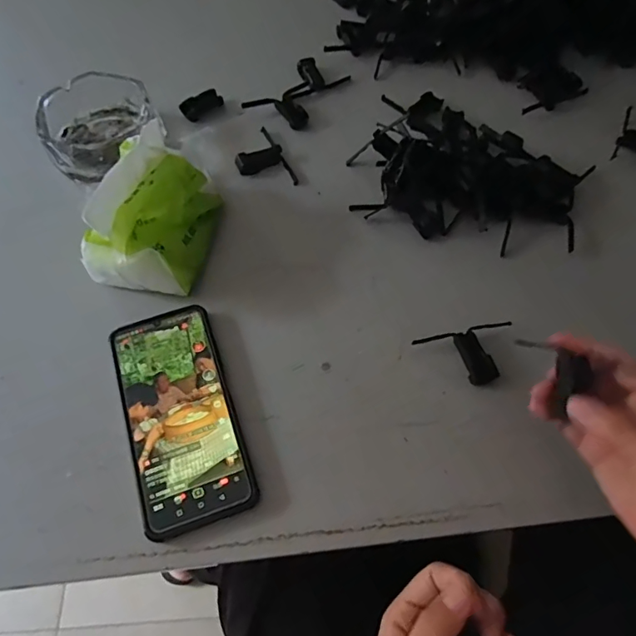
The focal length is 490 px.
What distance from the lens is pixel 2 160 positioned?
0.54 m

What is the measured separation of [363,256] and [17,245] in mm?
336

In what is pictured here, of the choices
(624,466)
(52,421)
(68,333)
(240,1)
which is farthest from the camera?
(240,1)

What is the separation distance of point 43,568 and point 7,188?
1.262 ft

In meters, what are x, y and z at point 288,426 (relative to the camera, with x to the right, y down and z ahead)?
(-0.023, 0.084, 0.382)

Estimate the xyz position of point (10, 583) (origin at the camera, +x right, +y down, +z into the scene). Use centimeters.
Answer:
(-20.7, 17.9, 33.1)

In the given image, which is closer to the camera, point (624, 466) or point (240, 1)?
point (624, 466)

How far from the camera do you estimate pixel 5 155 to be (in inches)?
21.51

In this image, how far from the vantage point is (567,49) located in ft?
1.97

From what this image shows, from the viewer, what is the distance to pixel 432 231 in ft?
1.52

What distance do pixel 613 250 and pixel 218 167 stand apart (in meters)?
0.40

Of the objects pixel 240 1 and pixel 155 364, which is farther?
pixel 240 1

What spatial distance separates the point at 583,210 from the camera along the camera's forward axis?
0.48m

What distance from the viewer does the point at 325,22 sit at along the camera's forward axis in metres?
0.62

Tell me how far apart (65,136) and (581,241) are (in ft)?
1.74

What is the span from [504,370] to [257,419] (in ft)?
0.66

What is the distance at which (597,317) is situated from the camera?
43.5 centimetres

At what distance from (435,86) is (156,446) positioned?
0.48 meters

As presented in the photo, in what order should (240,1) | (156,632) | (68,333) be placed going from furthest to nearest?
(156,632)
(240,1)
(68,333)

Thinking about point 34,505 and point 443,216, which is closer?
point 34,505

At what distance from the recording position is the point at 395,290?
17.29 inches

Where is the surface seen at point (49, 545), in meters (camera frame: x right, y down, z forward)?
(-0.187, 0.158, 0.342)

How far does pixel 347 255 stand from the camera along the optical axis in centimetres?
45.5
